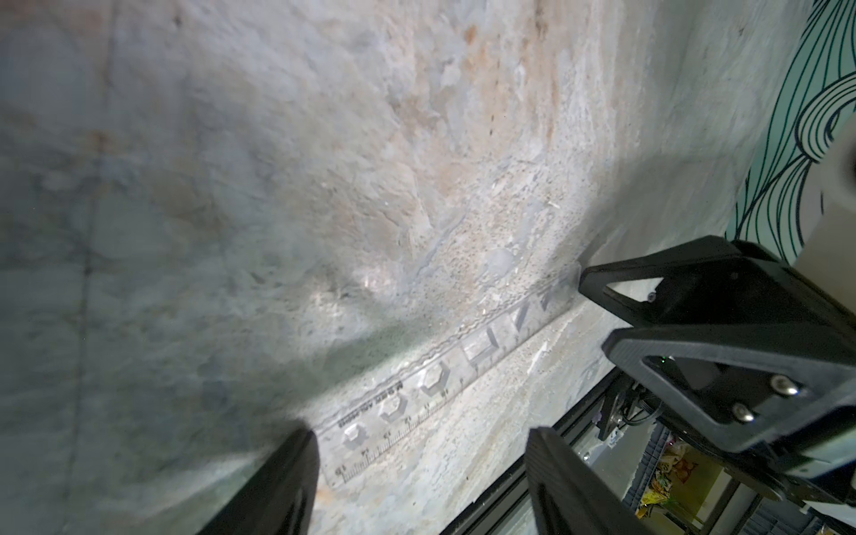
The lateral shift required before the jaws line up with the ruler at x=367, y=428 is 2.1 cm to the left.
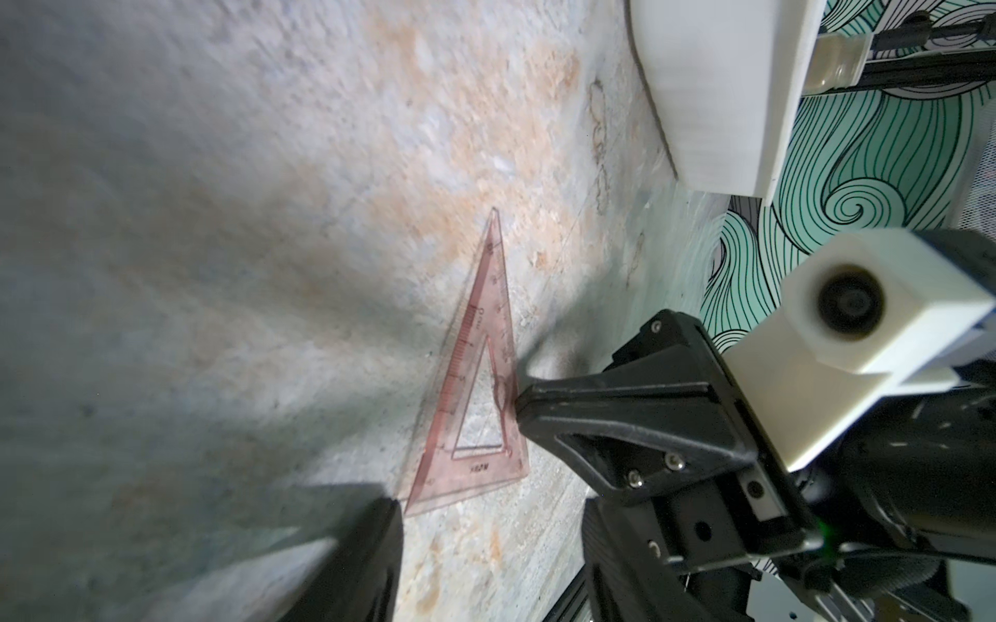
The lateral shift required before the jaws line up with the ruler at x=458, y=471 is 1.1 cm to the left.
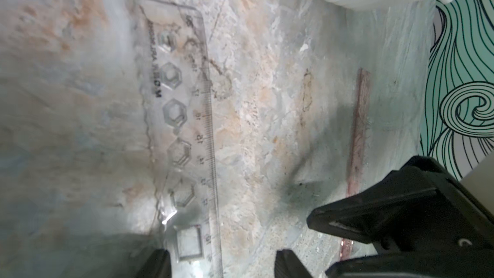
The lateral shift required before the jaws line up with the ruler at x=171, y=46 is 2.1 cm to the left.
